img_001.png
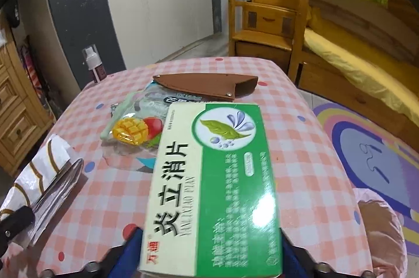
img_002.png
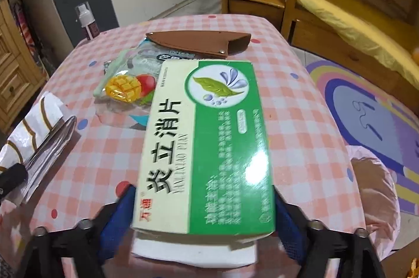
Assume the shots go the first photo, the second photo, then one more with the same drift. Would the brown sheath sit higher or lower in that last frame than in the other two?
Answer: Higher
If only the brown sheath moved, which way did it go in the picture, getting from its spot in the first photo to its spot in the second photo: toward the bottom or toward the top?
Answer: Toward the top
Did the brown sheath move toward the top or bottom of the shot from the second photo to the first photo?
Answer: Bottom
